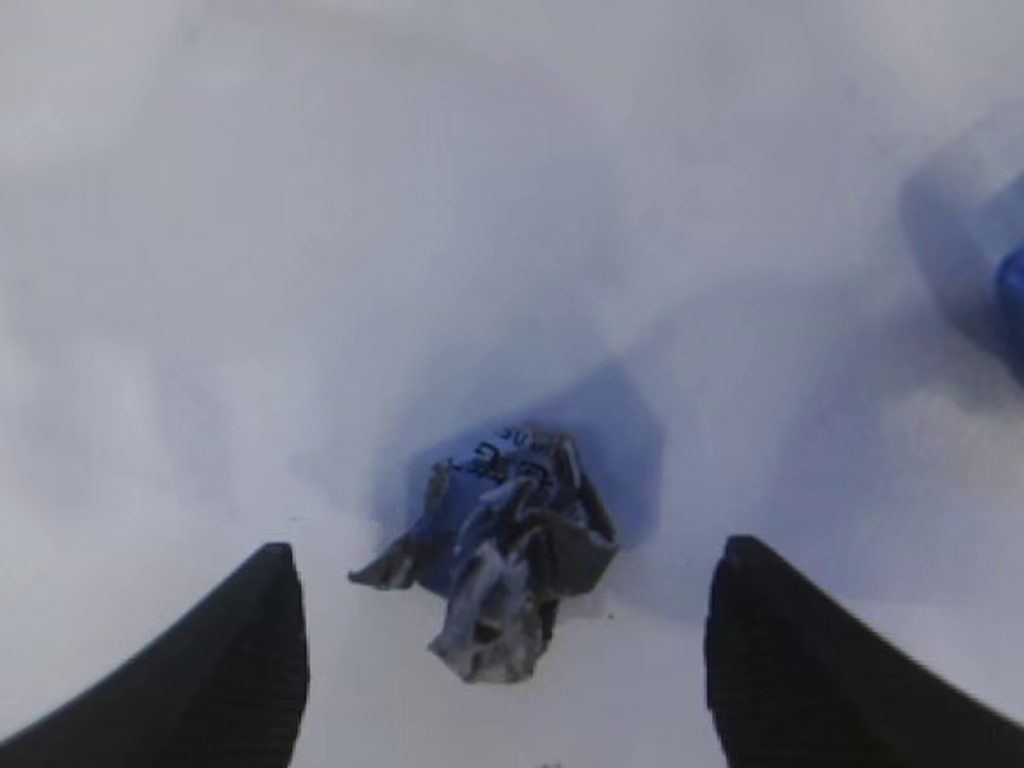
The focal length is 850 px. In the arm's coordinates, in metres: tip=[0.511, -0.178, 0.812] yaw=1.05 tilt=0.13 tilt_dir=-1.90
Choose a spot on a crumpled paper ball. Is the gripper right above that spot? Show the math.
Crumpled paper ball: pixel (502, 549)
Where the gripper would land: (500, 564)
Gap right in the image ≈ 0.001 m
Gap up in the image ≈ 0.006 m
Image right, in the arm's axes = (cos(yaw), sin(yaw)) = (cos(1.05), sin(1.05)) = (0.498, 0.867)
Image up, in the arm's axes = (-sin(yaw), cos(yaw)) = (-0.867, 0.498)
Move = gap right · image right + gap up · image up = 0.001 · (0.498, 0.867) + 0.006 · (-0.867, 0.498) = (-0.005, 0.004) m
Goal = tip + move = (0.511, -0.178) + (-0.005, 0.004) = (0.506, -0.174) m
Distance to move = √((-0.005)² + 0.004²) = 0.006 m
Lined up (within 0.02 m)? 0.006 < 0.02, so yes
